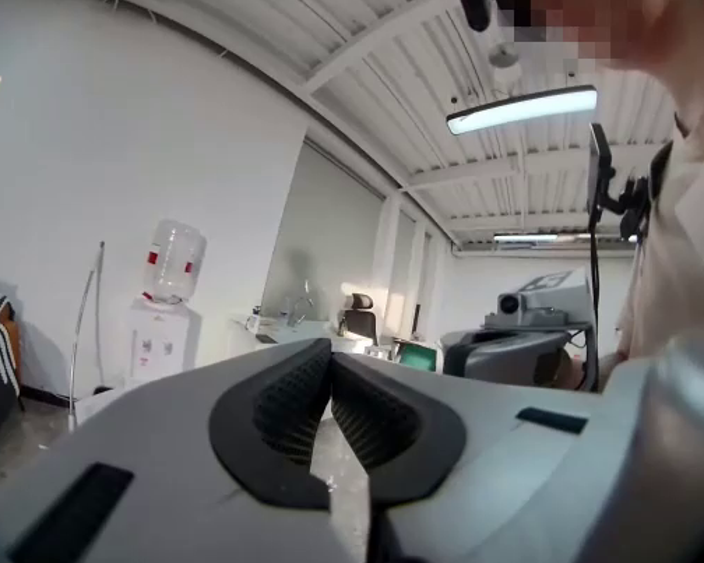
[request] Point to the dispenser, then give the depth in feet.
[reply] (162,323), 3 ft
[request] Quick check: how far is the surface at (267,66) from the surface at (485,87)?
[reply] 6 ft
